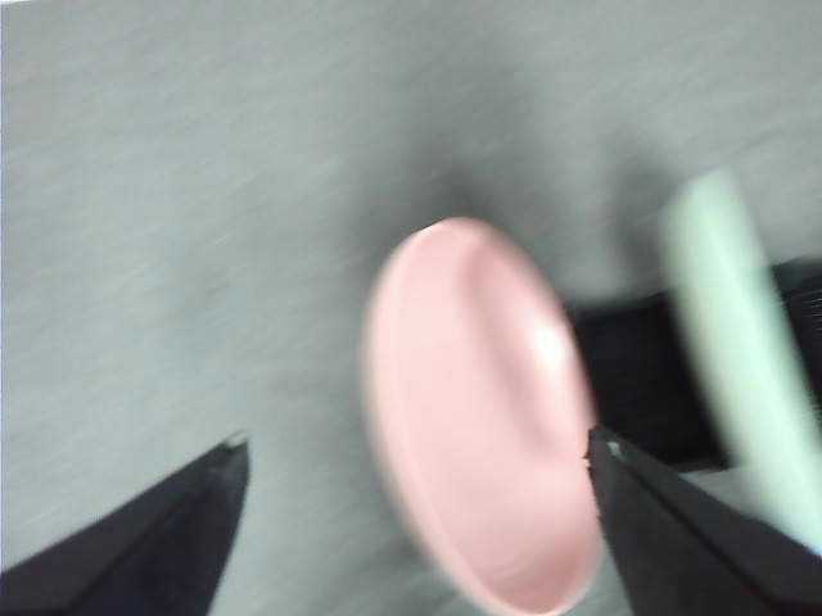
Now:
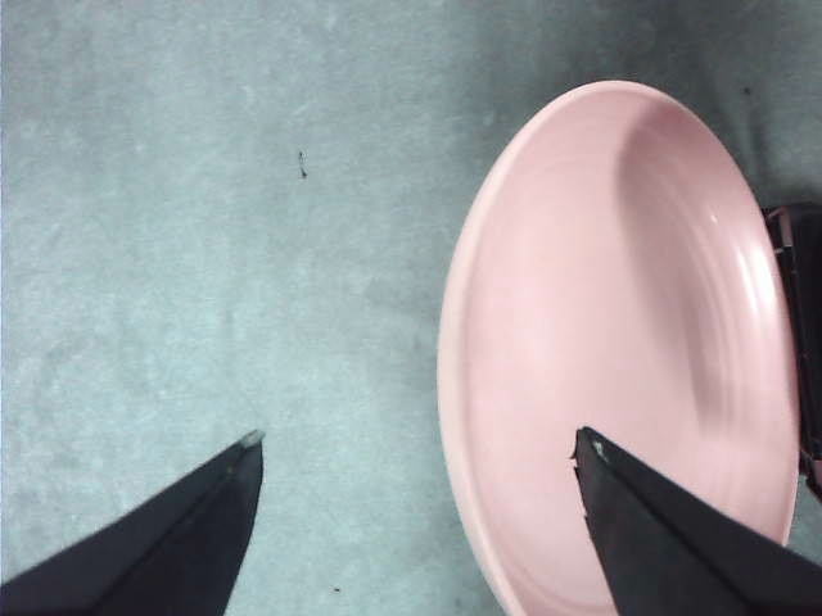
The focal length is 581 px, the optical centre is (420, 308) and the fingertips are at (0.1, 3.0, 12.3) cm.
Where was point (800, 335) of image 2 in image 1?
[594, 380]
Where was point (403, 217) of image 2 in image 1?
[307, 319]
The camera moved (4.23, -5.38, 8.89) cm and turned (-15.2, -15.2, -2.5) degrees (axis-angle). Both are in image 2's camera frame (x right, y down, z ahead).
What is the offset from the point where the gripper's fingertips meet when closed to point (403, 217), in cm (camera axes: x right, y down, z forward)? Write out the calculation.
Match in image 1: (307, 319)
Lens distortion: small
Without the rotation = (307, 319) rotated by (15.2, 15.2, 2.5) degrees = (465, 160)
Shift in x = 465 - 403 = 62 px
Pixels from centre = 465 - 420 = 45 px
Depth = (focal length * move right - pixels from centre * move ahead) / shift = (581 * 4.23 - 45 * 8.89) / 62 = (2457.63 - 400.05) / 62 = 2057.58 / 62 = 33.2 cm
Right of the camera = (x - centre x) * depth / focal length = (403 - 420) * 33.2 / 581 = -1.0 cm
Down from the camera = (y - centre y) * depth / focal length = (217 - 308) * 33.2 / 581 = -5.2 cm
From the fingertips = (right, down, depth) - fingertips = (-1.0, -5.2, 33.2) - (0.1, 3.0, 12.3) = (-1.1, -8.2, 20.9) cm
Is that point where the fingertips would close? no
